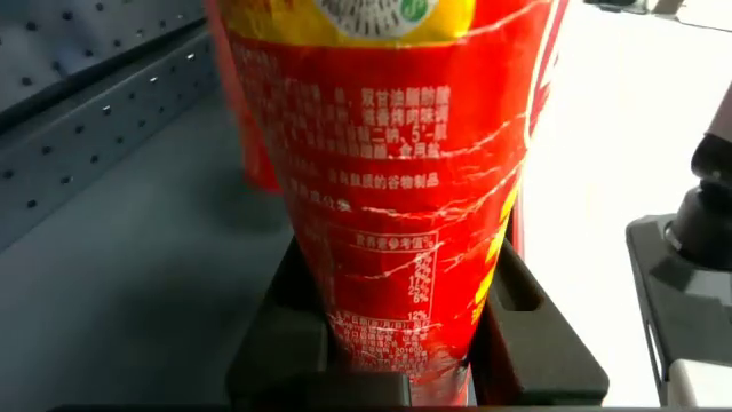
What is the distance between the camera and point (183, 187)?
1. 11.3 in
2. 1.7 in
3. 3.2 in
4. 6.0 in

1

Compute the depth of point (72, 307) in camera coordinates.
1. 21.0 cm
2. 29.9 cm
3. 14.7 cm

1

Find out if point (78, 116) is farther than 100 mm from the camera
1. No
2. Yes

2

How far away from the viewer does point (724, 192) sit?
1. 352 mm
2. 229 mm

1

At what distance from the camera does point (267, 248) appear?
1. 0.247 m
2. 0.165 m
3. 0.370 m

1

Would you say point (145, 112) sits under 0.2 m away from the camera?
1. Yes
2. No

2

